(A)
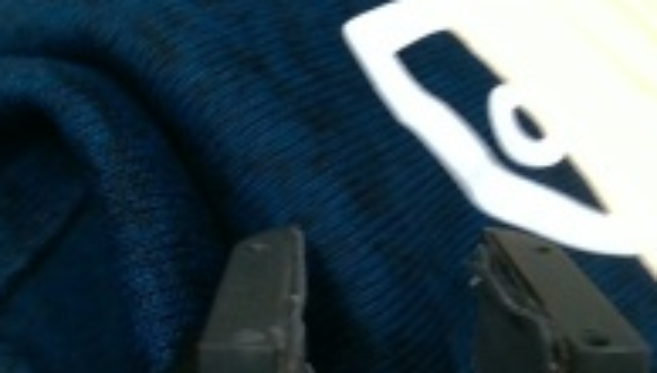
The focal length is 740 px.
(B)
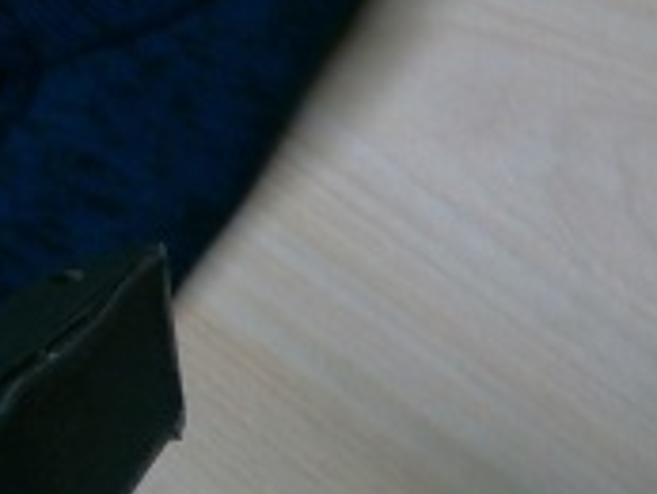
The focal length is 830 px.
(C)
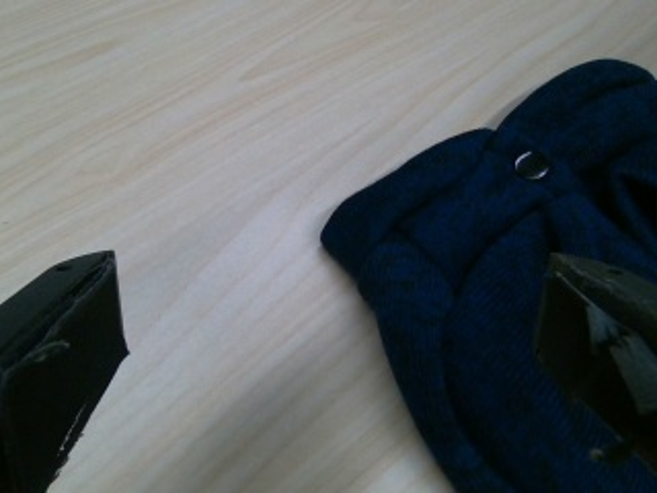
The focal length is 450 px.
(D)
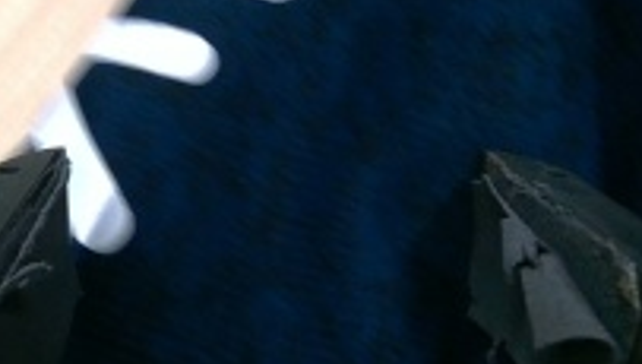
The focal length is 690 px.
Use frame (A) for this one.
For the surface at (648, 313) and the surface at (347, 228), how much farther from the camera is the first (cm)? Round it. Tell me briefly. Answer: Just about 3 centimeters.
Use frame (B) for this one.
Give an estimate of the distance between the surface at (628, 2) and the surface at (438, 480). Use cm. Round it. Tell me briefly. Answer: ~10 centimeters
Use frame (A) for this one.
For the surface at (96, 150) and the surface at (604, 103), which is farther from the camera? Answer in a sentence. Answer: The surface at (604, 103) is further.
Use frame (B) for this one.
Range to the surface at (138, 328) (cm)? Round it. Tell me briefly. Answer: Looks like 8 centimeters.
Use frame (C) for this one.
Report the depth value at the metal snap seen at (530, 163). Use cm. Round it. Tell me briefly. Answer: Around 17 centimeters.
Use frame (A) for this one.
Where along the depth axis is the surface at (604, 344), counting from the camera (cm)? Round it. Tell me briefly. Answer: Depth: 7 centimeters.
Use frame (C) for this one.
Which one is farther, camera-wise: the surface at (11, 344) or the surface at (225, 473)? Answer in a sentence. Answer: That would be the surface at (225, 473).
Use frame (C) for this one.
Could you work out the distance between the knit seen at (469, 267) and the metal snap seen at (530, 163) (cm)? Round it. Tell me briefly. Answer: Best guess: 5 centimeters.
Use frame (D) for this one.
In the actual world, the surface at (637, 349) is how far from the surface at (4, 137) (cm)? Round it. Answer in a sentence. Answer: They're about 14 centimeters apart.
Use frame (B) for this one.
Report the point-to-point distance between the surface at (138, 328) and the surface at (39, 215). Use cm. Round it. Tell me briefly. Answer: Somewhere around 9 centimeters.
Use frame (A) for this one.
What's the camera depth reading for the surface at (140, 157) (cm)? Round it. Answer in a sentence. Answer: The camera is 10 centimeters from the surface at (140, 157).
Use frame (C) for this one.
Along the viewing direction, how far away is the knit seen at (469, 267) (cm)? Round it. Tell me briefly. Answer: Maybe 15 centimeters.
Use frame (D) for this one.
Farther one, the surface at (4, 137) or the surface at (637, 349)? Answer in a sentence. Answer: The surface at (4, 137) sits farther back.
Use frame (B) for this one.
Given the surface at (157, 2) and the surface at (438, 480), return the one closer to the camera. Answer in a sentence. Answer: The surface at (438, 480) is closest.
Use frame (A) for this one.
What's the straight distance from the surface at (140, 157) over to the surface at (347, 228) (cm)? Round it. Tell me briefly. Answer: Best guess: 3 centimeters.
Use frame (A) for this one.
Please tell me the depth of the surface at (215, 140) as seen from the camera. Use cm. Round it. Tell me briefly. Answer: Roughly 11 centimeters from the viewpoint.
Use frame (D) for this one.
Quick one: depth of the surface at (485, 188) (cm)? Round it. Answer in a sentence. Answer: Its depth is about 10 centimeters.
